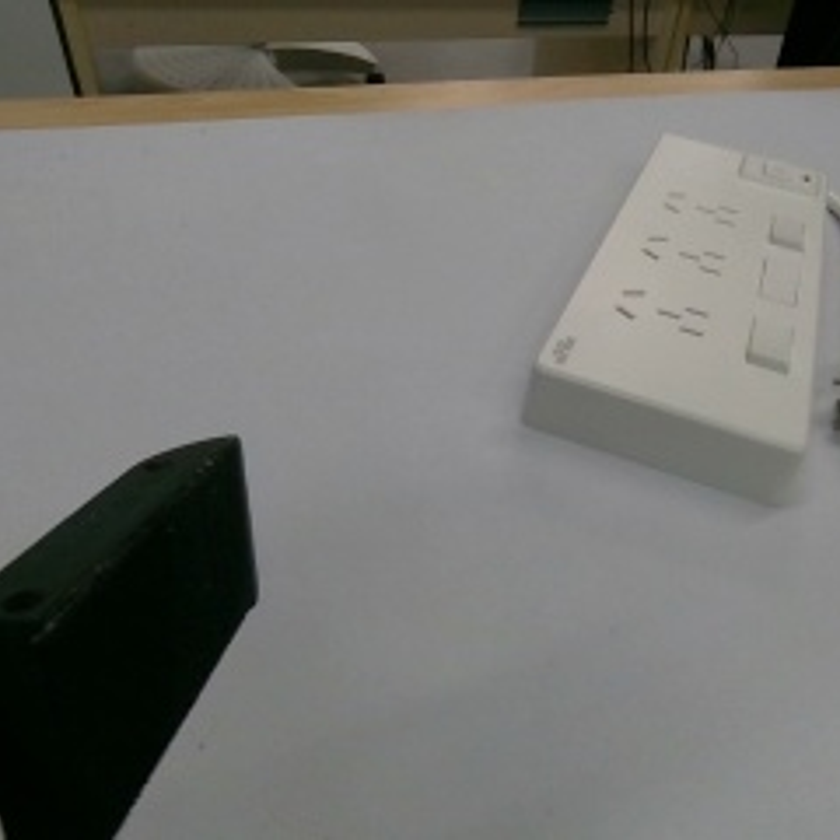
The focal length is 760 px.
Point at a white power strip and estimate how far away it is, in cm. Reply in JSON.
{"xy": [673, 376], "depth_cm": 23.8}
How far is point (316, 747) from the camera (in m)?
0.166
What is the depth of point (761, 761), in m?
0.175
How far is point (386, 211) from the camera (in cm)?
34.3
